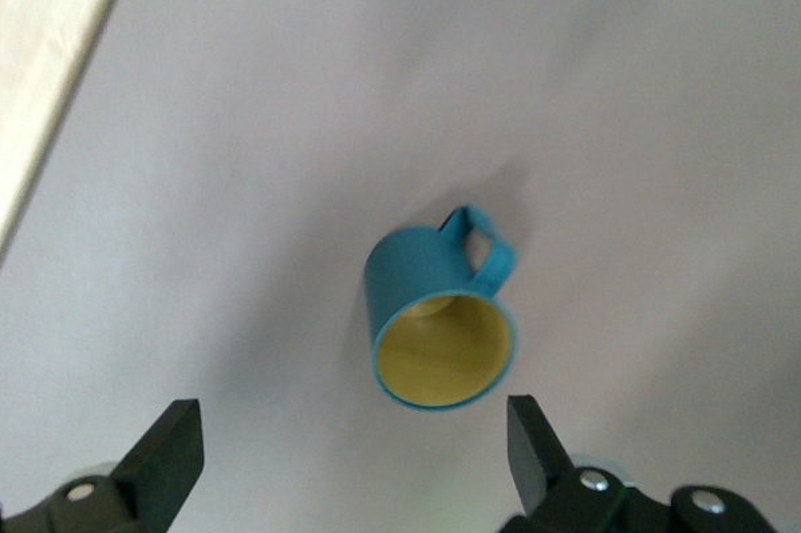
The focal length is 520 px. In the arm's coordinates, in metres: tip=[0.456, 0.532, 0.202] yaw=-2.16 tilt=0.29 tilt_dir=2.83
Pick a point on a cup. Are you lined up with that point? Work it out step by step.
Cup: at (437, 319)
Spot straight below the gripper: (345, 190)
Error right in the picture: about 0.058 m
Error up in the picture: about -0.083 m
Picture right, in the arm's axes = (cos(yaw), sin(yaw)) = (cos(-2.16), sin(-2.16)) = (-0.556, -0.831)
Picture up, in the arm's axes = (-sin(yaw), cos(yaw)) = (0.831, -0.556)
Move = error right * picture right + error up * picture up = 0.058 * (-0.556, -0.831) + (-0.083) * (0.831, -0.556) = (-0.101, -0.002) m
New position = tip + move = (0.456, 0.532) + (-0.101, -0.002) = (0.355, 0.530) m
Length of the move = sqrt((-0.101)^2 + (-0.002)^2) = 0.101 m
Lined up (within 0.02 m)? 0.101 >= 0.02, so no
